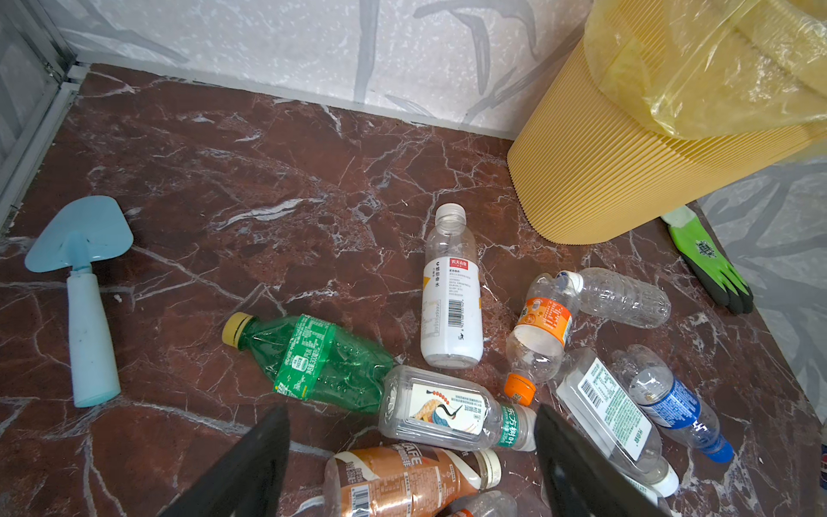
The left-right offset of the crane-label bottle located at column 443, row 414 with respect to the end effector is 3.0cm to the right.
In the end effector's own frame, reaching the amber bottle located at column 403, row 478 takes a move of 0.6cm to the left, 16.9cm down and 7.4cm forward.
Projected onto the approach axis, the distance from the fingertips to the green bottle located at column 313, row 358 comes to 14.3cm.
The left-right offset of the green bottle located at column 313, row 358 with respect to the end effector is 8.9cm to the left.
The remaining forward travel before the fingers are even with the crane-label bottle located at column 443, row 414 is 11.3cm.
